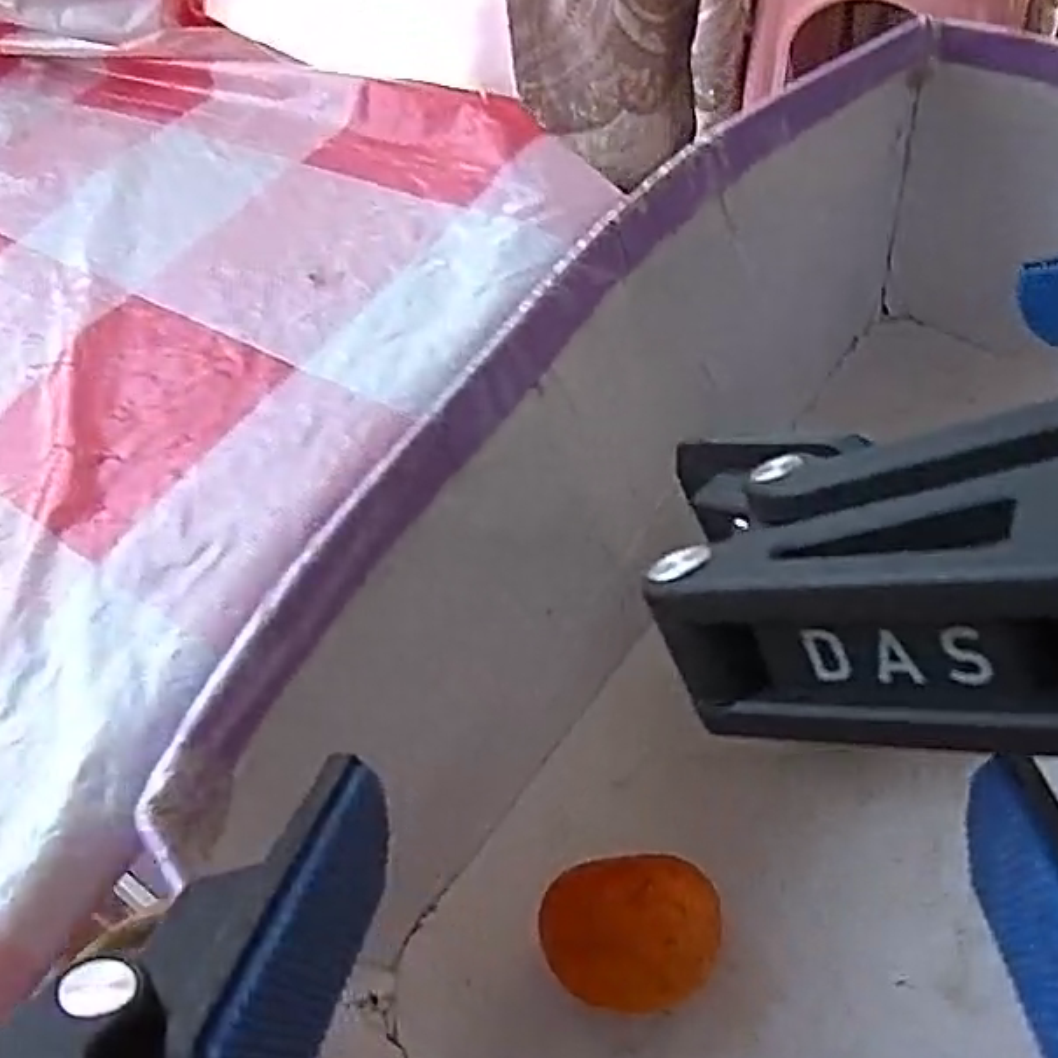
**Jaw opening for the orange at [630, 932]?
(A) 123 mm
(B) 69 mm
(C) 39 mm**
(C)

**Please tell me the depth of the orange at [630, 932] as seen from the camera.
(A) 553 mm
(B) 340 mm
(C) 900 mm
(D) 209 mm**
(D)

